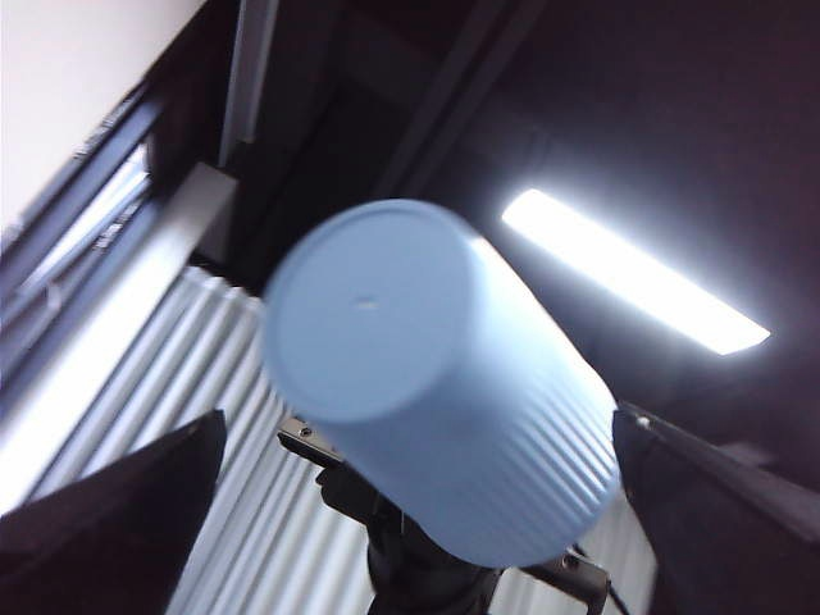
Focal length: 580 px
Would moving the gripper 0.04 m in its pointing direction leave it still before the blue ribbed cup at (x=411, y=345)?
no
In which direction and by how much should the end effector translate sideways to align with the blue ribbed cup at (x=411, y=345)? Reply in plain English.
It comes to 0.002 m left.
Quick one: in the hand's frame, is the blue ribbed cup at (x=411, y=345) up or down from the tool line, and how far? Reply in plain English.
Offset is 0.012 m up.
